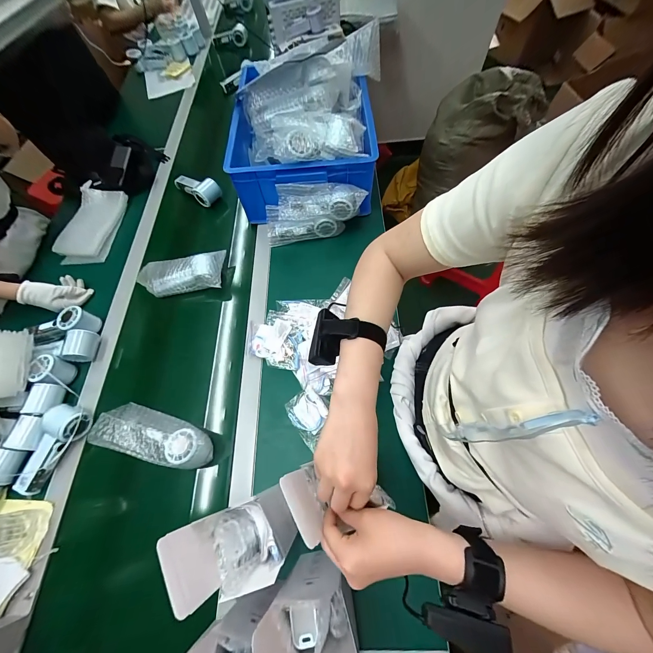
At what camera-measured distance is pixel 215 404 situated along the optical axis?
0.59 meters

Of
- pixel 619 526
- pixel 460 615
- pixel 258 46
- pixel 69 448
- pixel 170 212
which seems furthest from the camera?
pixel 258 46

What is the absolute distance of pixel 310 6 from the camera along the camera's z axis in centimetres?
92.1

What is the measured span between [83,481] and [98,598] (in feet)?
0.87

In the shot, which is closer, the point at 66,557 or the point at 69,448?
the point at 69,448

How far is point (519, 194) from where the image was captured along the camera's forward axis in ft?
0.68

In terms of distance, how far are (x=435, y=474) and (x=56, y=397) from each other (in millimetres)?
711

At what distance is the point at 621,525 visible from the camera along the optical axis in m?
0.17

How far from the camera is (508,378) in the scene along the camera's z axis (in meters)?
0.23

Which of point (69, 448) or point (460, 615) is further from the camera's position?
point (69, 448)

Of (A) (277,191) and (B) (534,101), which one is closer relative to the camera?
(A) (277,191)

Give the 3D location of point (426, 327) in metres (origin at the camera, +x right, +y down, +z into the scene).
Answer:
(0.181, 0.002, 0.514)

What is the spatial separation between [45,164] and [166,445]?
1822 millimetres

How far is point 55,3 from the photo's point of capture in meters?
0.74

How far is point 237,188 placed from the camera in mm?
665

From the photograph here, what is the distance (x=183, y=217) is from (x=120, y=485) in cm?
83.4

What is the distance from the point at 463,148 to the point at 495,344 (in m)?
1.40

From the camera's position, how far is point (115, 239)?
0.78m

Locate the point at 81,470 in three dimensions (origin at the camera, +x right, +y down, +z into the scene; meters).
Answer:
(-0.637, 0.373, 0.734)

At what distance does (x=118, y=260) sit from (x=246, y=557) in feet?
2.63

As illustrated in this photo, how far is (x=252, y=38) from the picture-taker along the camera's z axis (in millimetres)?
1095

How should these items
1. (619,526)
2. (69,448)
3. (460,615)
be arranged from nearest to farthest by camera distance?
(619,526)
(460,615)
(69,448)

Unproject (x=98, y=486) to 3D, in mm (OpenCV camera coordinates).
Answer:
(-604, 425, 749)
